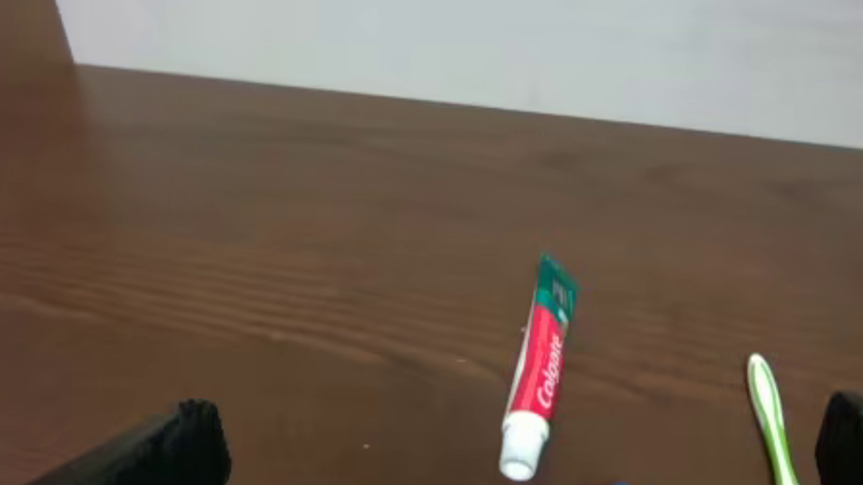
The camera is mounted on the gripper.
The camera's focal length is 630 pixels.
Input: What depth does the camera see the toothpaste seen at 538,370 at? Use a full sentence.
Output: Looking through the camera, the toothpaste seen at 538,370 is about 12.0 inches away.
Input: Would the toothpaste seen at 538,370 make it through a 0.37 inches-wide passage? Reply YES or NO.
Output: NO
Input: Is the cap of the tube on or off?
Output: The white cap is on the tube.
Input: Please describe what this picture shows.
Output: A red, white and green Colgate tube and a green and white toothbrush-like handle lie on a dark brown wooden surface, with dark gripper tips visible at the lower edges.
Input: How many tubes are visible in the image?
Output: One tube
